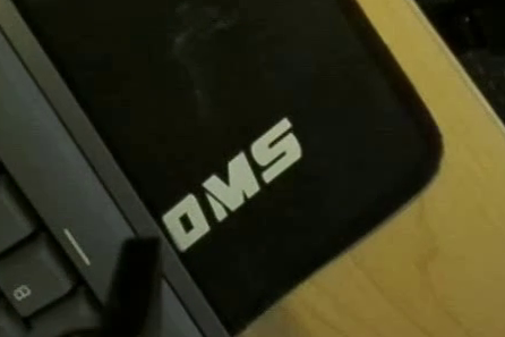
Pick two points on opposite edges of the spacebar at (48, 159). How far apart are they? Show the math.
True span ≈ 1.8 cm
Edge pixels: (16, 182), (75, 142)
Span in pixels = √((75 - 16)² + (182 - 142)²) = 71 px
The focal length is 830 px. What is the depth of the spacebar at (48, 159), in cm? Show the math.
Distance = focal length · true span / span in pixels = 830 · 1.8 / 71 = 21.0 cm
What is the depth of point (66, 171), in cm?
21.6
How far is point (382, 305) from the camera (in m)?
0.278
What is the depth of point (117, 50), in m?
0.233
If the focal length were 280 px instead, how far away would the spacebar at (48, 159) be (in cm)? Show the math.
Distance = focal length · true span / span in pixels = 280 · 1.8 / 71 = 7.1 cm
